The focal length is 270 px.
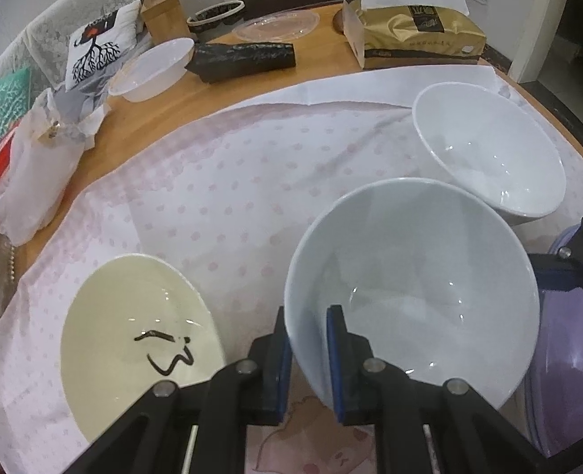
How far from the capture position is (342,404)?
0.06 m

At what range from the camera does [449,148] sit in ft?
0.59

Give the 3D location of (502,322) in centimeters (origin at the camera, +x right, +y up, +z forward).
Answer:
(10.6, -4.3, 10.2)

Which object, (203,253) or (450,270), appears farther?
(203,253)

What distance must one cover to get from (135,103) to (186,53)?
0.332ft

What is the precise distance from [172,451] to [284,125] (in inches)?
9.53

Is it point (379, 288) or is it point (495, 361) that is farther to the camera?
point (379, 288)

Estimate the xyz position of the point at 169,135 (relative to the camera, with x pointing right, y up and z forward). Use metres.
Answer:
(-0.123, 0.101, 0.240)

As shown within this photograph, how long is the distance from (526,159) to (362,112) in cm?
15.1

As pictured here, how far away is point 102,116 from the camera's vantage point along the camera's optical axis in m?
0.29

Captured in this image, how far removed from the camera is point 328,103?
236mm

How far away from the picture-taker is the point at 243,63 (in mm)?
268

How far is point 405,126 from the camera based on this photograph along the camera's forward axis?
21.5cm

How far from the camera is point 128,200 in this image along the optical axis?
0.710 ft

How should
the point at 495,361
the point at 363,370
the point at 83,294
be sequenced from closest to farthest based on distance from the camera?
the point at 363,370 → the point at 495,361 → the point at 83,294

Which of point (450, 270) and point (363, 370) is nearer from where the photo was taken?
point (363, 370)

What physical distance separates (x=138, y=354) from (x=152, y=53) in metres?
0.43

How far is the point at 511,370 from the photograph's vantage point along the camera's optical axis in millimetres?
80

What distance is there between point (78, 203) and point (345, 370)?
284 mm

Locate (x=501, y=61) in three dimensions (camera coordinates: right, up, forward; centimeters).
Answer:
(111.4, 97.6, 91.4)

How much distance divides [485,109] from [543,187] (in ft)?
0.24

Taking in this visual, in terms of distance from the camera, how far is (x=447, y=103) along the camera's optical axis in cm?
15.9

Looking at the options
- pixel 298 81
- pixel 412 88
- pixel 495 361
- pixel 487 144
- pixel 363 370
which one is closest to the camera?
pixel 363 370
